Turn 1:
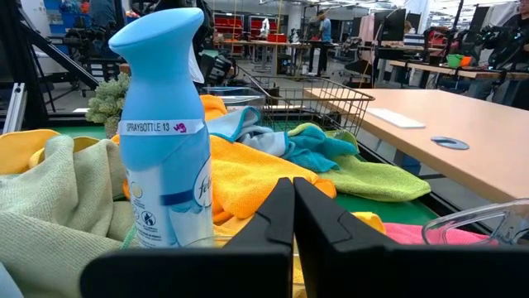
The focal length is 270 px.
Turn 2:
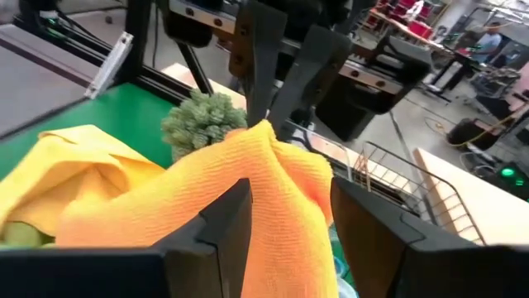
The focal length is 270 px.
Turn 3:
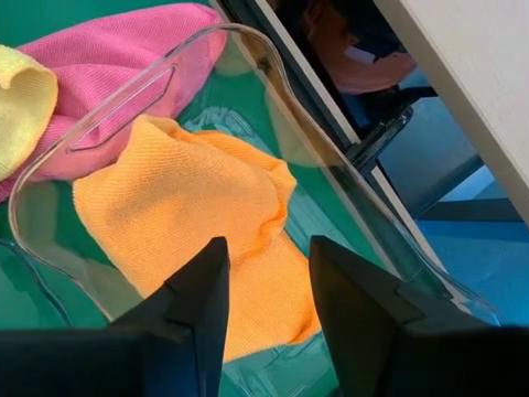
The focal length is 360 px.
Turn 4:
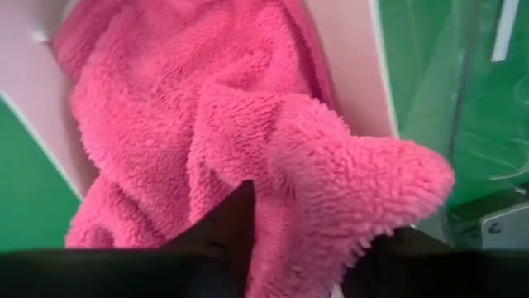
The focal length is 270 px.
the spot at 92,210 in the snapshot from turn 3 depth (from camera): 200 millimetres
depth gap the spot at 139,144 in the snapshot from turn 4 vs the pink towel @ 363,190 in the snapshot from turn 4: 50 millimetres
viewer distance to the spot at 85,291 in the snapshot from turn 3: 266 millimetres
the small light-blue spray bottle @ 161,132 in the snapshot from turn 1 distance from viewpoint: 165 millimetres
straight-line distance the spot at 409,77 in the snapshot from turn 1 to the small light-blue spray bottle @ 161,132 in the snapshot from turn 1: 4923 millimetres
